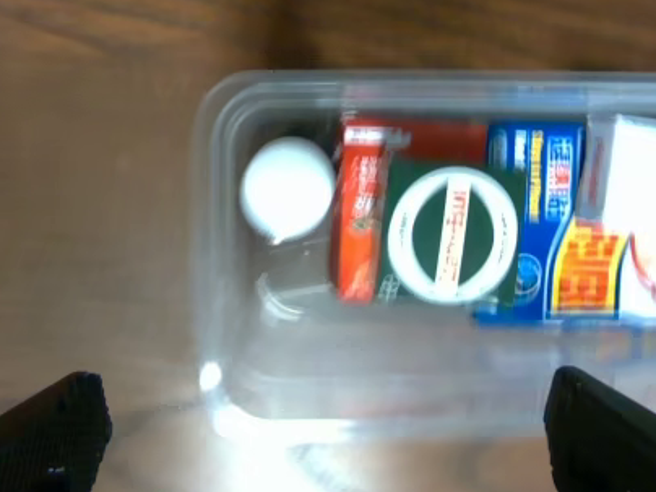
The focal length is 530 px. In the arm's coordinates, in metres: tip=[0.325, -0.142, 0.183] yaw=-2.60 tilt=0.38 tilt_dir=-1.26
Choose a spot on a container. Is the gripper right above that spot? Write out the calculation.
Container: at (327, 371)
Going straight down, the gripper lands at: (279, 242)
Error right in the picture ≈ 0.027 m
Error up in the picture ≈ -0.075 m
Picture right, in the arm's axes = (cos(yaw), sin(yaw)) = (cos(-2.60), sin(-2.60)) = (-0.857, -0.516)
Picture up, in the arm's axes = (-sin(yaw), cos(yaw)) = (0.516, -0.857)
Move = error right × picture right + error up × picture up = 0.027 × (-0.857, -0.516) + (-0.075) × (0.516, -0.857) = (-0.062, 0.050) m
New position = tip + move = (0.325, -0.142) + (-0.062, 0.050) = (0.263, -0.092) m
Distance to move = √((-0.062)² + 0.050²) = 0.080 m
Lined up (within 0.02 m)? 0.080 ≥ 0.02, so no
